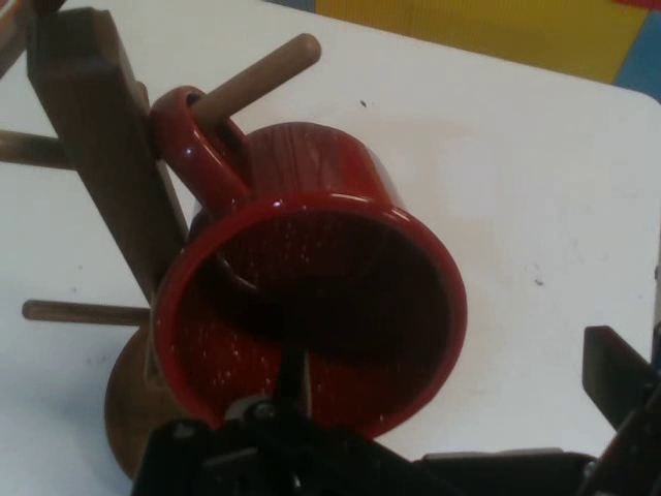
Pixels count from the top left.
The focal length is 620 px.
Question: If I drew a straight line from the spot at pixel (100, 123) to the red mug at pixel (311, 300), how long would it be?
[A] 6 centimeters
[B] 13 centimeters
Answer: B

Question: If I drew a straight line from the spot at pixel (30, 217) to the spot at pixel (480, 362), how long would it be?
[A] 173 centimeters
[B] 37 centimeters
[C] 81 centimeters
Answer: B

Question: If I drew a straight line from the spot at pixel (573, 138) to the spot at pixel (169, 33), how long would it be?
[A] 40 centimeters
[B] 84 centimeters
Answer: A

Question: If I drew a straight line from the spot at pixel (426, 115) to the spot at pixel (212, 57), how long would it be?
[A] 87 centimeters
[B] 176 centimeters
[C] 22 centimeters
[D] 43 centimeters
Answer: C

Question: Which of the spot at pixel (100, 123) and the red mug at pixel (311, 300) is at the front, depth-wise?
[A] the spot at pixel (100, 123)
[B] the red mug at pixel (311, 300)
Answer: A

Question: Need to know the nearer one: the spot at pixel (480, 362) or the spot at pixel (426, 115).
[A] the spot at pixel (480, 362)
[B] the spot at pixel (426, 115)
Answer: A

